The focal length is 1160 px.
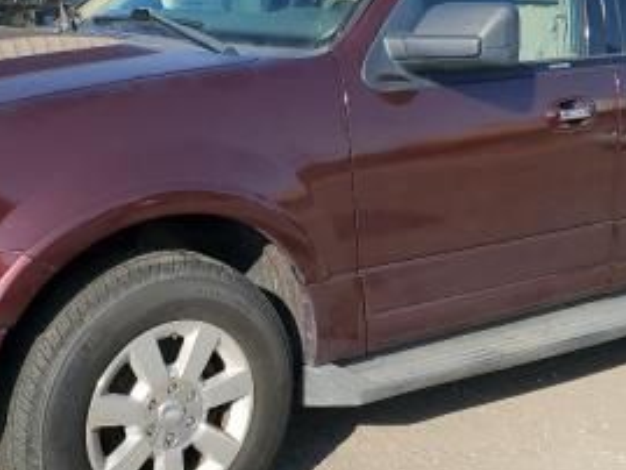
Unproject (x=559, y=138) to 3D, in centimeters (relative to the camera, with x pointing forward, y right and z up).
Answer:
(390, 82, 32)

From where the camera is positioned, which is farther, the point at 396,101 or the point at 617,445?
the point at 617,445

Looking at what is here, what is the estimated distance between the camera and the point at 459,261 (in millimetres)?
3710

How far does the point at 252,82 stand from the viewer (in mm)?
3218

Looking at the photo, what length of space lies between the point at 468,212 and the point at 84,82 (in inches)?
51.6

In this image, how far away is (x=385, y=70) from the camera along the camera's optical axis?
11.3 ft

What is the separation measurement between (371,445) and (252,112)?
1418mm

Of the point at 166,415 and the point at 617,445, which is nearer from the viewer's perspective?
the point at 166,415

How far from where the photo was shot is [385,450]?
4.01 metres

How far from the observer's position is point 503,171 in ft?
12.3

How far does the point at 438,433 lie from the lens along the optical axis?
4.15 metres

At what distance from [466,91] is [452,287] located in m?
0.62

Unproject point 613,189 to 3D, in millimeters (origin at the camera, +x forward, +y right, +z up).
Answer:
(4116, 1055, 160)

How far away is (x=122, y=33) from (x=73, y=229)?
1124 millimetres

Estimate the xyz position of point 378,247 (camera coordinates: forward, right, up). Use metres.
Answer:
(3.48, 0.19, -0.04)

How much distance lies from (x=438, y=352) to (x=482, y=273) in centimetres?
30

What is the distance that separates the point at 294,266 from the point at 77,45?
0.95 meters

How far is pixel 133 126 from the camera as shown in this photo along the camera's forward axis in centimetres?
298

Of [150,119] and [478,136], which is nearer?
[150,119]

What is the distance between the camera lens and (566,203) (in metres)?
3.98

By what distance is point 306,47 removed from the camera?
3.44 meters
